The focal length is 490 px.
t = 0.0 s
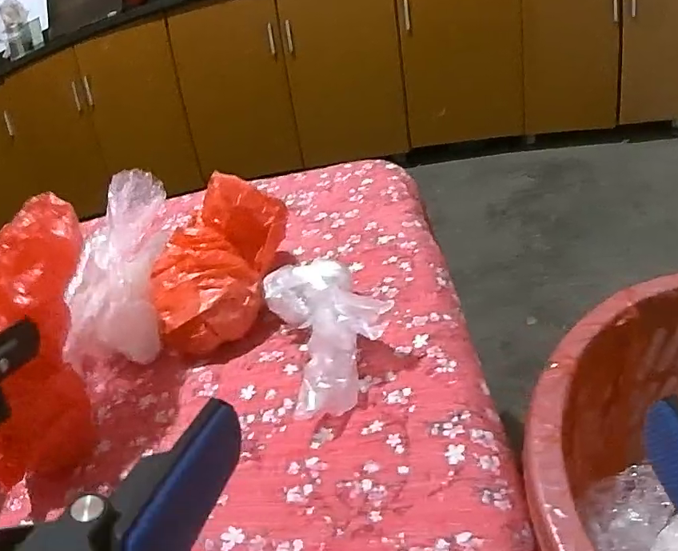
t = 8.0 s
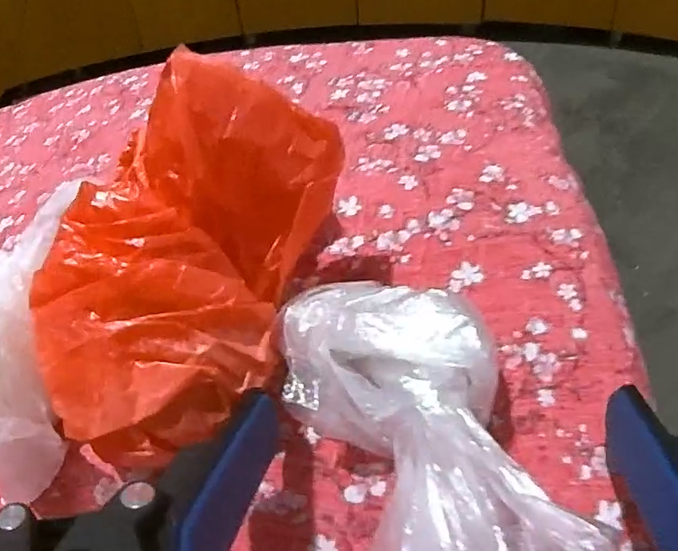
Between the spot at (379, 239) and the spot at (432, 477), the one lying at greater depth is the spot at (379, 239).
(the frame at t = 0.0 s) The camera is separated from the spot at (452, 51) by five feet.
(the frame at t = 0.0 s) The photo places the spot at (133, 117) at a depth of five feet.
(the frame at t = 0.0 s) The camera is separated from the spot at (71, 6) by six feet.
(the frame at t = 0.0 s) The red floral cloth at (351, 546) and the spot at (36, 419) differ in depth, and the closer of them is the red floral cloth at (351, 546).
